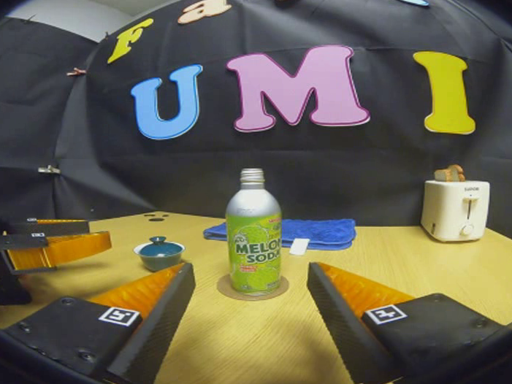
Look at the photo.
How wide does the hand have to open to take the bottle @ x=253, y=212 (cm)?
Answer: Probably around 6.1 cm.
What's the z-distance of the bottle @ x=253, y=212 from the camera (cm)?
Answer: That's 23.4 cm.
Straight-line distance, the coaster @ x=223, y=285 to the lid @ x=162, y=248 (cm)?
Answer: roughly 11.5 cm
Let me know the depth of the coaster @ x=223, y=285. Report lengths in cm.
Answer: I'd estimate 28.4 cm.
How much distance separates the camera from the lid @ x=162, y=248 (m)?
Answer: About 0.315 m.
